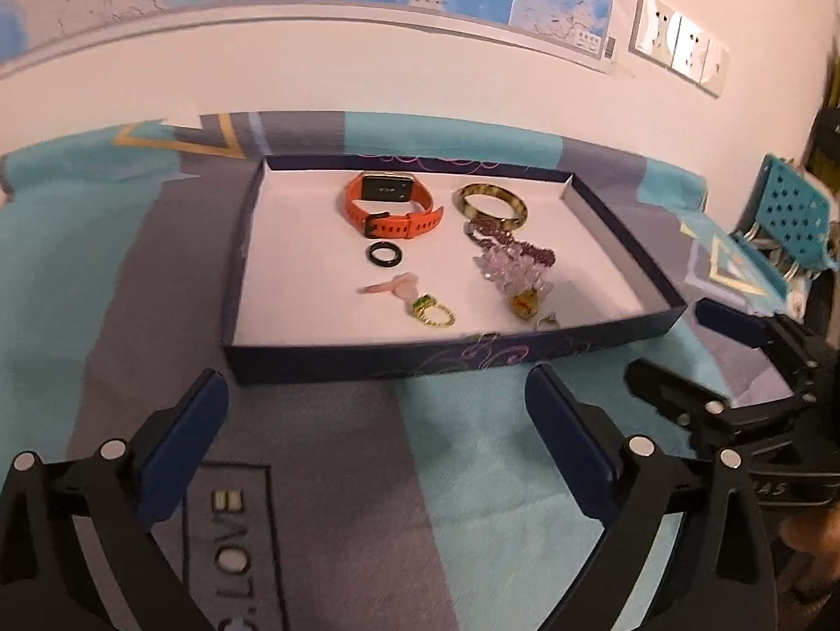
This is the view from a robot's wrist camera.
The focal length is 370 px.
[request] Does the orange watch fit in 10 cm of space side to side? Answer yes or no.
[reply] yes
